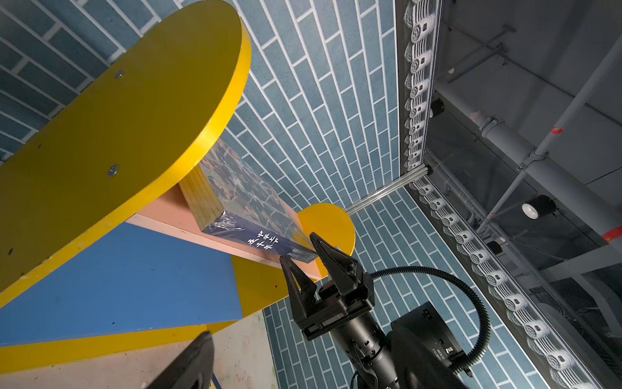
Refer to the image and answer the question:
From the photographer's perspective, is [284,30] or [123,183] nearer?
[123,183]

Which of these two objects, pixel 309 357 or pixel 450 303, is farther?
pixel 309 357

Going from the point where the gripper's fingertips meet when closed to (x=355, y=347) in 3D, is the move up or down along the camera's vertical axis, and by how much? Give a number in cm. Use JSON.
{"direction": "down", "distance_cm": 8.9}

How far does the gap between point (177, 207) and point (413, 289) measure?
888mm

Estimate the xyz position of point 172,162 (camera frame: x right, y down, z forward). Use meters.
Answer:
(-0.087, -0.031, 0.146)

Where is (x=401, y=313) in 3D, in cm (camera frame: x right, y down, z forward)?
(37.9, 35.8, 83.3)

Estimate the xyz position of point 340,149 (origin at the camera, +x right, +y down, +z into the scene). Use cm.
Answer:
(12.8, -19.8, 74.1)

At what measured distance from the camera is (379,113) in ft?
2.206

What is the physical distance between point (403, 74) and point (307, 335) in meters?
0.647

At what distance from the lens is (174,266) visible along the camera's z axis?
19.70 inches

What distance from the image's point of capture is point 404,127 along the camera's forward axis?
2.477 ft

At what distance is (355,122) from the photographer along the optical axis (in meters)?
0.668

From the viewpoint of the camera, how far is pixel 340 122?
25.58 inches

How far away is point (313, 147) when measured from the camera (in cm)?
69.4

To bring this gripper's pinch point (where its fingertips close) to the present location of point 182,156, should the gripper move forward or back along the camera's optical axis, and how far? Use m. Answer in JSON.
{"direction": "forward", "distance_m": 0.051}

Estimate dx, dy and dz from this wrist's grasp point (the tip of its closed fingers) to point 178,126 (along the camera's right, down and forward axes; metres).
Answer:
(-0.088, -0.108, 0.062)

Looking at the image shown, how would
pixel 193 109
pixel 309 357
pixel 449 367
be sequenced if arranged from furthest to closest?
pixel 309 357, pixel 449 367, pixel 193 109

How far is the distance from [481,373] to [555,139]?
1.916m

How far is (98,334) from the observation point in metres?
0.328

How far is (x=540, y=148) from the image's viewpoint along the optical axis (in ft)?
5.785

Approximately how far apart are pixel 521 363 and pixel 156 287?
1.028 m

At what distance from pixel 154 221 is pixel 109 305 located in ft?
0.977

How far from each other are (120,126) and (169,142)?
0.077 metres

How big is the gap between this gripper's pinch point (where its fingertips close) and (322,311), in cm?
15.8

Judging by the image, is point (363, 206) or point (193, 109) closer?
point (193, 109)

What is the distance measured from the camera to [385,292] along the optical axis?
2.889 feet

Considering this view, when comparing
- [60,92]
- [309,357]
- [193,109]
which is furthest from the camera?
[309,357]
